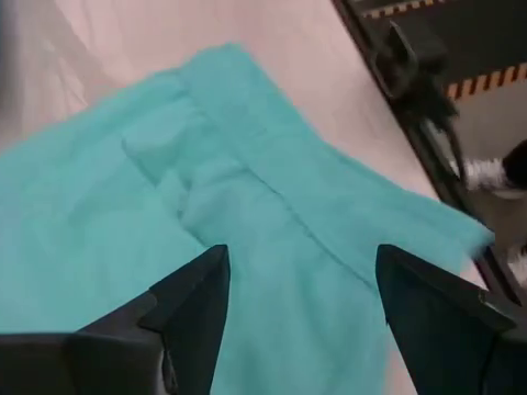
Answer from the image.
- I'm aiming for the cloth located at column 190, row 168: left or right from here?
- Left.
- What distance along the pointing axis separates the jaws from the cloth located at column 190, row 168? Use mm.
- 155 millimeters.
